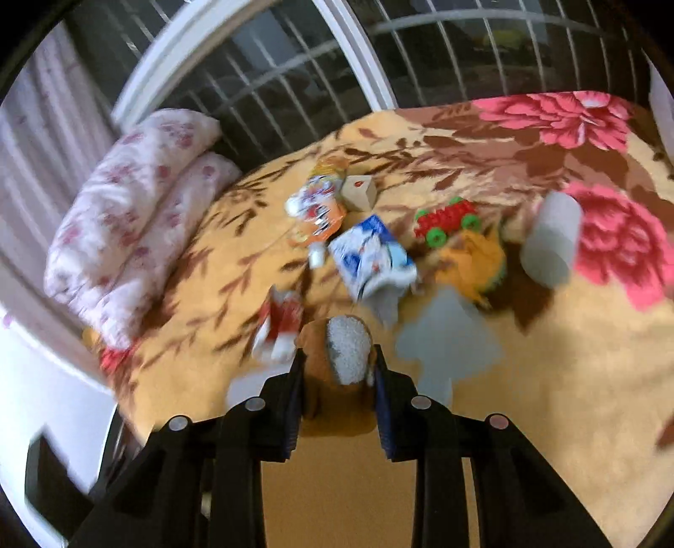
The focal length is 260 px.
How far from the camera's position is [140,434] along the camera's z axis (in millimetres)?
242

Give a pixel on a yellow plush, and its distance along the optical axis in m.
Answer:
(476, 257), 0.187 m

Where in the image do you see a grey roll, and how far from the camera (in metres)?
(552, 238), 0.145 metres

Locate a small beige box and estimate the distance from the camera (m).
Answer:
(358,192), 0.293 m

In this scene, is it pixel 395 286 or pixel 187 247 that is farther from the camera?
pixel 187 247

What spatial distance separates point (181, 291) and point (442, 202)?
46.0 centimetres

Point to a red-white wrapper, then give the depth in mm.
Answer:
(280, 323), 236 mm

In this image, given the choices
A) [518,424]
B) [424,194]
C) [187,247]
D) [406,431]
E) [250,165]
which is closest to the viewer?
[406,431]

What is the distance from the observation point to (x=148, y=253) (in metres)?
0.433

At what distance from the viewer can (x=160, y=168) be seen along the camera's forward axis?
0.425m

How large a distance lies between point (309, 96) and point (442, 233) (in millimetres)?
606

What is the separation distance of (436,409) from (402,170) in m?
0.343

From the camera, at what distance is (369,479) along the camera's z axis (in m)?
0.135

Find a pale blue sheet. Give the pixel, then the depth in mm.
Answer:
[447,350], 172 mm

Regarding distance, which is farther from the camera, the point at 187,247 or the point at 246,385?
the point at 187,247

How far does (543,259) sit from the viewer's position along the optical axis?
0.155m

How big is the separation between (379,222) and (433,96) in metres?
0.519

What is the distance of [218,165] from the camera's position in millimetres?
582

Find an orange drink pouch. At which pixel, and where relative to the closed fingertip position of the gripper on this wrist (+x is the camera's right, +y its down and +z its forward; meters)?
(318,211), offset (-0.025, -0.129, 0.157)

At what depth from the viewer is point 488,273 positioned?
0.183 meters

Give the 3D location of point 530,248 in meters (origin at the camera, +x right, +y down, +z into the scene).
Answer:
(0.148, -0.035, 0.160)

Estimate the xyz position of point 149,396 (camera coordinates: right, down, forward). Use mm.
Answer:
(-257, 140, 262)

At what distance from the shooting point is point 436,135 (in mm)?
353
